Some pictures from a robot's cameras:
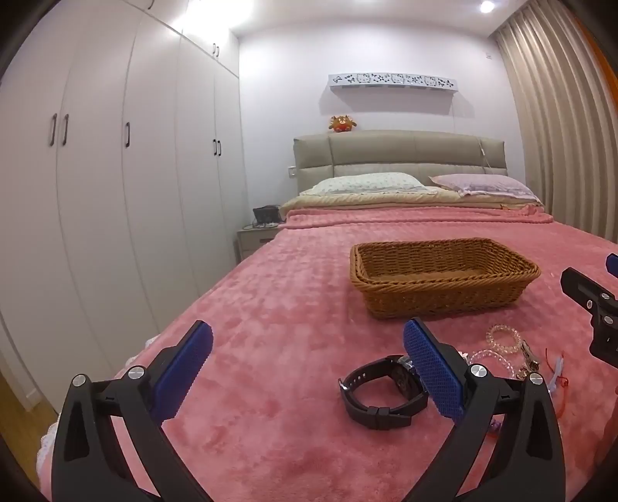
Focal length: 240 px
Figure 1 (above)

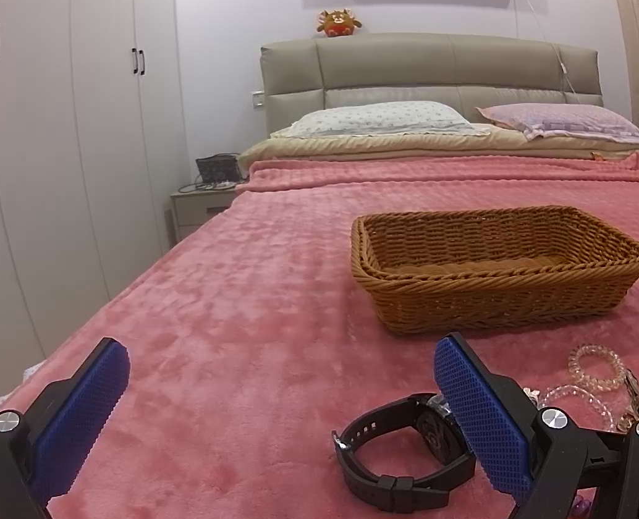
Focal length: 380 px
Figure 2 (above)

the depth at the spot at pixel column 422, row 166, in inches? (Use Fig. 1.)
62.6 inches
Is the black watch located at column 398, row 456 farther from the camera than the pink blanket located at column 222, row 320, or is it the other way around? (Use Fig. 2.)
the pink blanket
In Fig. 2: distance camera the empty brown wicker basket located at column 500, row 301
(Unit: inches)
10.7 inches
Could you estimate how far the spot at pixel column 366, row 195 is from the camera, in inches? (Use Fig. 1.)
48.0 inches
